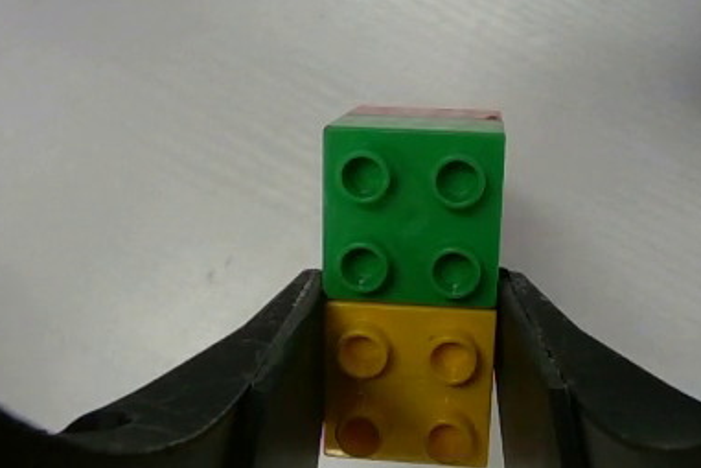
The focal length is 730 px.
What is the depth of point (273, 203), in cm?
22.3
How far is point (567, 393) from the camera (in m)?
0.083
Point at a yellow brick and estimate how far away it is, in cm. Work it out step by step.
Position in the image: (407, 395)
Endpoints: (325, 379), (493, 389)
Size in the image = √((493 - 325)² + (389 - 379)²) = 168 px
True size ≈ 3.0 cm
Depth = focal length × true size / size in the image = 730 × 3.0 / 168 = 13.0 cm
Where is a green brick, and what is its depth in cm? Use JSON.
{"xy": [413, 203], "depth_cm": 12.7}
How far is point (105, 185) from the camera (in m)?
0.233
